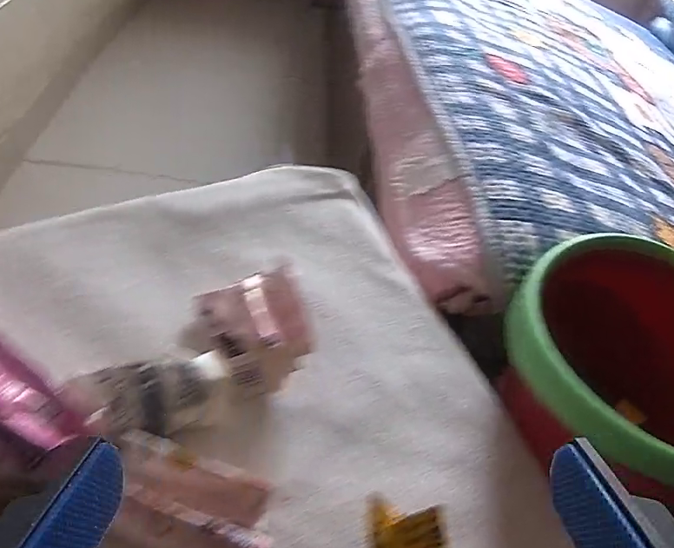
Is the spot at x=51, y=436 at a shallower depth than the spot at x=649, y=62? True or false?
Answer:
True
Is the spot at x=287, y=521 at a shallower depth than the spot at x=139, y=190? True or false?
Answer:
True
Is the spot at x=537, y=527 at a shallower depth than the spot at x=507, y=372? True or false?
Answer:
True
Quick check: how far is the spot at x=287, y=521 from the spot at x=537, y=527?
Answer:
About 16.9 centimeters
